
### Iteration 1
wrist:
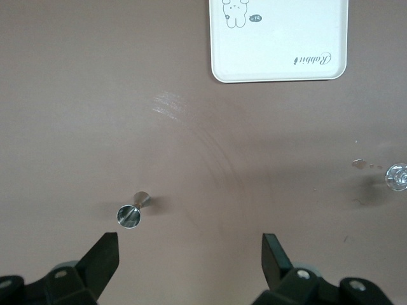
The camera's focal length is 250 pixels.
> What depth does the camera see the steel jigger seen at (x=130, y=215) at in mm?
494 mm
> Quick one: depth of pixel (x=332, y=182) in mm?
602 mm
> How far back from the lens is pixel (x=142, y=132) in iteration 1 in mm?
576 mm

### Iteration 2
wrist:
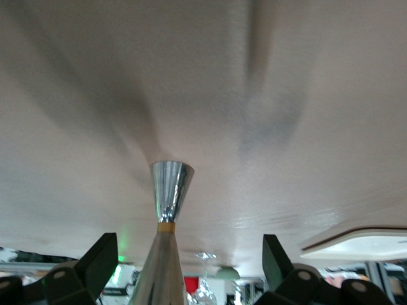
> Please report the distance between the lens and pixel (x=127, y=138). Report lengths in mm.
176 mm

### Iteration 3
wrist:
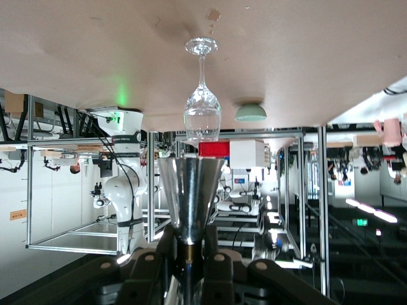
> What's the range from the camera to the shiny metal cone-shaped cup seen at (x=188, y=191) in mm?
123 mm

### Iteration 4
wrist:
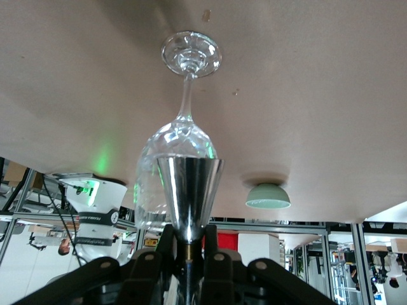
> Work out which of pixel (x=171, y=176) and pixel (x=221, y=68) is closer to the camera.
pixel (x=171, y=176)
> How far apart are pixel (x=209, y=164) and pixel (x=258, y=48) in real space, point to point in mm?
200 mm

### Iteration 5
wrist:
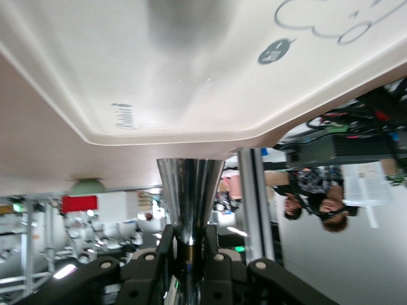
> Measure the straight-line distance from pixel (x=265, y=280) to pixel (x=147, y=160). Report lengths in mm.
499 mm
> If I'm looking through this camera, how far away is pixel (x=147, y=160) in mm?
572 mm
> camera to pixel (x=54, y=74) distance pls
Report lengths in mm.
153 mm
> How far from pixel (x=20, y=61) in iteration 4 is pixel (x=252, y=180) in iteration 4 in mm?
589 mm
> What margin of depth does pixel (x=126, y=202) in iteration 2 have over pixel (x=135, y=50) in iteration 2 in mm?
204 mm
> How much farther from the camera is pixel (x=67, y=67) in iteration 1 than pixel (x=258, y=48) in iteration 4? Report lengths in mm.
283 mm
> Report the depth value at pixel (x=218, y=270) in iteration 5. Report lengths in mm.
105 mm
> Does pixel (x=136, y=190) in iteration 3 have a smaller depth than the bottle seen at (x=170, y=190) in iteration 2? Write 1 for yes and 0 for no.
0
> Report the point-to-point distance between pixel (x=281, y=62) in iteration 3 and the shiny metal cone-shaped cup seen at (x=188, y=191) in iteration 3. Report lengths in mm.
563 mm
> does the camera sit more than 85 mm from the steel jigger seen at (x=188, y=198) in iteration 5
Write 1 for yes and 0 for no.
1
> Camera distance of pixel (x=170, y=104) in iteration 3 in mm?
1001 mm
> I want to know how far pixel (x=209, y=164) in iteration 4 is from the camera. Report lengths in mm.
121 mm
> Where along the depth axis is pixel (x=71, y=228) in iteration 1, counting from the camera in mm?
601 mm
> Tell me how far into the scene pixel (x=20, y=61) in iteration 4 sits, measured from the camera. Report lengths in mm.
317 mm
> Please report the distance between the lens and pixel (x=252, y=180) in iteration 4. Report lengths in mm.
724 mm
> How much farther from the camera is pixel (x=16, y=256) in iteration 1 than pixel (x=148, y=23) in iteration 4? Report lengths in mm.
357 mm
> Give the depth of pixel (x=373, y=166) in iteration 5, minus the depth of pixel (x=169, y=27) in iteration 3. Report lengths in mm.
209 mm
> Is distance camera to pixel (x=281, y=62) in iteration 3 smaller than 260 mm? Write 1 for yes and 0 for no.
0
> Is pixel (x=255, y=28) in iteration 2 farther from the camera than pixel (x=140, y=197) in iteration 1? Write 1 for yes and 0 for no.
0
